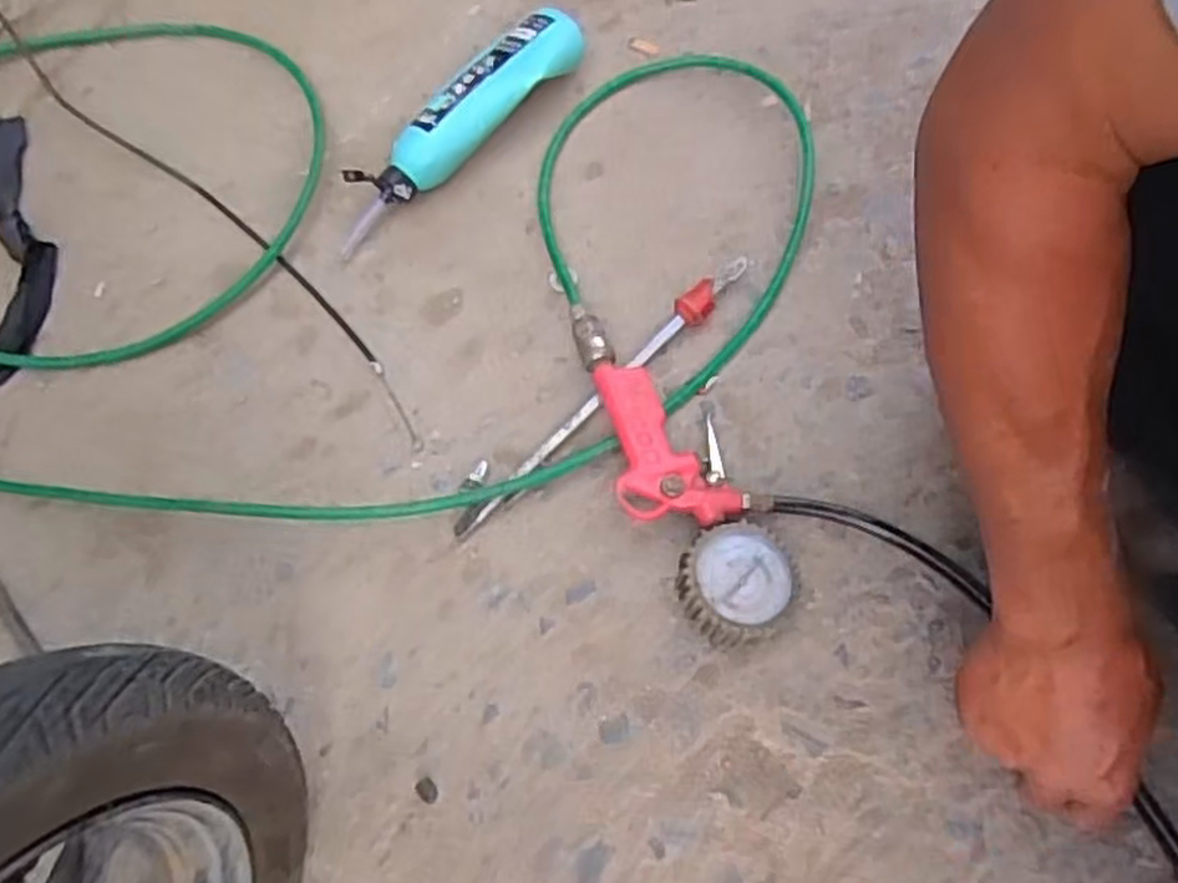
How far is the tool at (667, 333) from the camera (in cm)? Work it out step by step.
Opposite edges: (458, 516), (744, 272)
Real size parallel to the image plane ~ 25.7 cm
Apparent size = sqrt((744 - 458)**2 + (516 - 272)**2) = 376 px
Focal length ~ 910 px
Depth = focal length * real size / apparent size = 910 * 25.7 / 376 = 62.2 cm
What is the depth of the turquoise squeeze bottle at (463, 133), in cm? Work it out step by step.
Opposite edges: (342, 251), (585, 41)
Real size parallel to the image plane ~ 25.3 cm
Apparent size = sqrt((585 - 342)**2 + (251 - 41)**2) = 321 px
Depth = focal length * real size / apparent size = 910 * 25.3 / 321 = 71.7 cm
